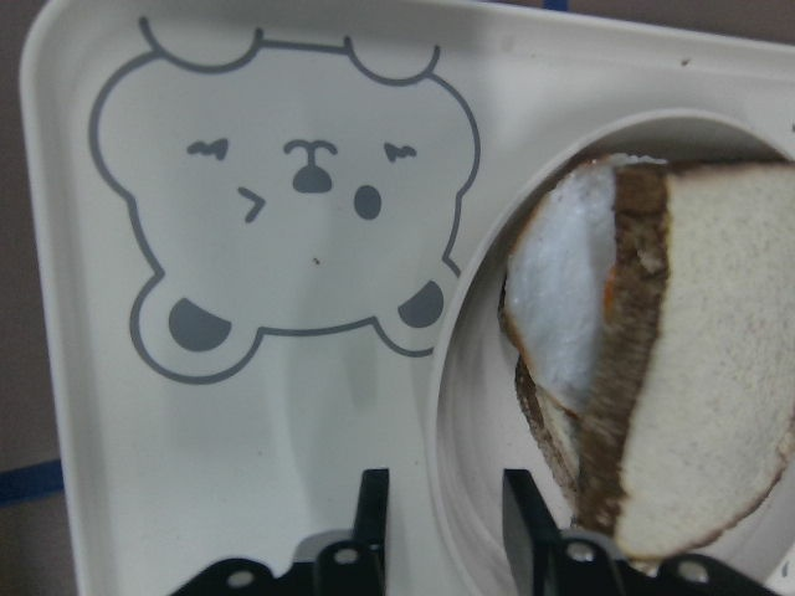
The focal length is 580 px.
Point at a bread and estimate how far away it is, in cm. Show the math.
Pixel: (680, 431)
Endpoints: (649, 164), (649, 559)
Size in pixels = 559 − 164 = 395 px
Physical size ≈ 12.9 cm
Distance from the camera = focal length × physical size ÷ size in pixels = 580 × 12.9 ÷ 395 = 18.9 cm
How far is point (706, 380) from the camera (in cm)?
18.2
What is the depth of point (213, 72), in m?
0.164
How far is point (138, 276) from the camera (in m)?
0.162
